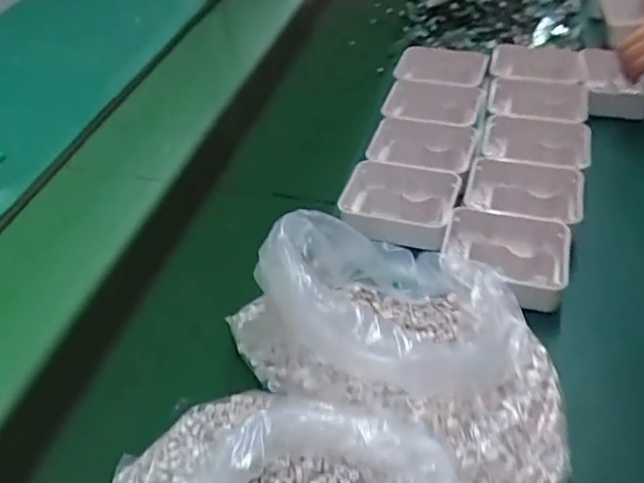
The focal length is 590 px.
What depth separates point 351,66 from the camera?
3.131ft

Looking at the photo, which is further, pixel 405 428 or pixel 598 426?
pixel 598 426

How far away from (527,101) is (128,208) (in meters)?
0.536

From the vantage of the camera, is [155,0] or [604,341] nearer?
[604,341]

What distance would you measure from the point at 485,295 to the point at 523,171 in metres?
0.228

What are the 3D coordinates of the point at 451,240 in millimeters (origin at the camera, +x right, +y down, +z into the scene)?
(143, -1, 644)

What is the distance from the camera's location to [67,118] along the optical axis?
1168 mm

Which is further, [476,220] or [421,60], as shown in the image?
[421,60]

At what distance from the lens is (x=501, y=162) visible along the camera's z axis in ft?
2.242

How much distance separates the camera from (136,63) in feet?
3.681

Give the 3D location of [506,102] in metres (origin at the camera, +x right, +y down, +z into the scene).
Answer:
(0.241, -0.181, 0.757)

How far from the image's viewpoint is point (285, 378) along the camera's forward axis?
548 mm

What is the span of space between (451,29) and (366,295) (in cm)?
52.0

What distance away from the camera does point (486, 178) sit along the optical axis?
68.0 centimetres

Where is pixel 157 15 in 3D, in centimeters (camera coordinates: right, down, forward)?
(-27.5, -38.0, 101.1)

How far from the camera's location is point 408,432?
426 millimetres

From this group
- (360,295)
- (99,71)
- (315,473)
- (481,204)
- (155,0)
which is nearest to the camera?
(315,473)

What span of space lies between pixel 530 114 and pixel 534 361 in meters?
0.350

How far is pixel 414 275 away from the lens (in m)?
0.596

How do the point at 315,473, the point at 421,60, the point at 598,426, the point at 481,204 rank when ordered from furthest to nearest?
the point at 421,60, the point at 598,426, the point at 481,204, the point at 315,473

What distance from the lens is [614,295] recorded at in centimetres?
70.7

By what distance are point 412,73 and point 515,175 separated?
23.8cm

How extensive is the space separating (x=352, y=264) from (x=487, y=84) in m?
0.396
